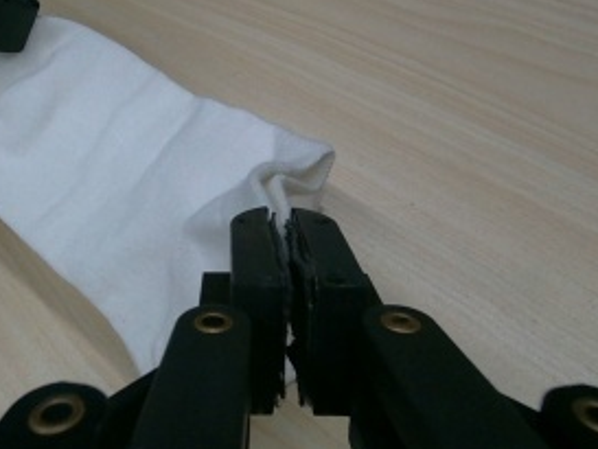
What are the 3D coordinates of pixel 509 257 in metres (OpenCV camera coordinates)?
(0.071, 0.011, 0.172)

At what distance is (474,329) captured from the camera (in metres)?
0.16

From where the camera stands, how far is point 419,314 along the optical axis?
76 millimetres

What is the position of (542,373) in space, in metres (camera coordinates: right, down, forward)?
(0.072, 0.045, 0.153)

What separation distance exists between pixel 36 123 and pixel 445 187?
160mm

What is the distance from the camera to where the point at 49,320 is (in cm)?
16.5

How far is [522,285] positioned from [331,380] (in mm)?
111

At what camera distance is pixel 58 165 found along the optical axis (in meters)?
0.17

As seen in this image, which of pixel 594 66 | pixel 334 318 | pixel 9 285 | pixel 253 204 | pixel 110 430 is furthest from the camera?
pixel 594 66

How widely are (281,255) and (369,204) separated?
94mm

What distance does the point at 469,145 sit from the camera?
0.644ft

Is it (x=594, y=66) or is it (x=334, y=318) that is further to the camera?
(x=594, y=66)

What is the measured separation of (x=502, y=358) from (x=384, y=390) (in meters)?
0.11

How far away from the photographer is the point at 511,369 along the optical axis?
6.05 inches

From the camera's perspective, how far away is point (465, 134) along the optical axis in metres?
0.20

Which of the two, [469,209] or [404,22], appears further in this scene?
[404,22]

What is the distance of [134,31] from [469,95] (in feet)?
0.56

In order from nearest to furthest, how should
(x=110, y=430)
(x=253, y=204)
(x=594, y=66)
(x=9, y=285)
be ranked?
1. (x=110, y=430)
2. (x=253, y=204)
3. (x=9, y=285)
4. (x=594, y=66)

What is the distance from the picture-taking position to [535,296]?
165mm

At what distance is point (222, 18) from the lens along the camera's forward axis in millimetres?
243

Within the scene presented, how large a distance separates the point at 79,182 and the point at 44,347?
0.06 meters

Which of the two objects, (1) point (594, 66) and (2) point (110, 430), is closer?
(2) point (110, 430)

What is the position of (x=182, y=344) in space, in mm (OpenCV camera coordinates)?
(-16, 17, 64)
